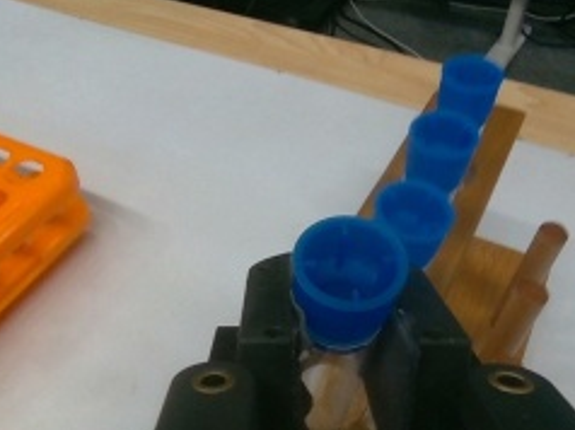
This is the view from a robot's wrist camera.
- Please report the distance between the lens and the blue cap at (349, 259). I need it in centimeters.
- About 8.5 cm.
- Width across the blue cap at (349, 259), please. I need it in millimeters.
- My estimate is 16 mm.
